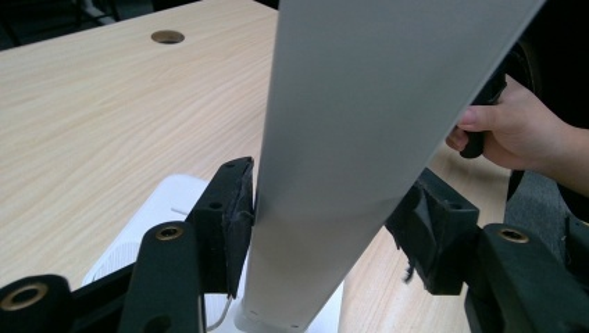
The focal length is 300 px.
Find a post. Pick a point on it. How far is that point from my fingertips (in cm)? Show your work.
Where the fingertips would meet: pixel (320, 186), depth ≈ 11.4 cm
Post: pixel (327, 139), depth ≈ 6.9 cm
Ahead = object depth − fingertip depth = 6.9 − 11.4 = -4.5 cm
Right of the fingertips ≈ -0.2 cm
Down from the fingertips ≈ -1.4 cm
Straight-line distance = √(ahead² + right² + down²) = √((-4.5)² + (-0.2)² + (-1.4)²) = 4.7 cm
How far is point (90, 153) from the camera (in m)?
0.288
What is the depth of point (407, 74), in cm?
5.6
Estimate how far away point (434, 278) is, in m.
0.077
